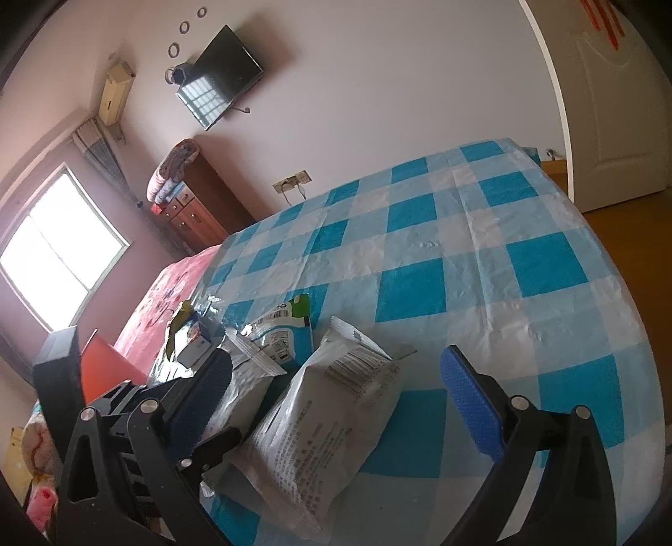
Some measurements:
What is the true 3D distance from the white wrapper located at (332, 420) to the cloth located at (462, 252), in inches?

6

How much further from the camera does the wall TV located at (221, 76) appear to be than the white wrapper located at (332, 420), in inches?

37

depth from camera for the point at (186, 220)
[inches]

83

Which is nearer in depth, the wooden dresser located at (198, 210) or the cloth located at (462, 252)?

cloth

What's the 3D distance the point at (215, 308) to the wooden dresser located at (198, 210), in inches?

77

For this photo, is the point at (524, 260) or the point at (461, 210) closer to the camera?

point at (524, 260)

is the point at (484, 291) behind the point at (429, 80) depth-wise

no

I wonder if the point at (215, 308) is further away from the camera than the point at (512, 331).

yes

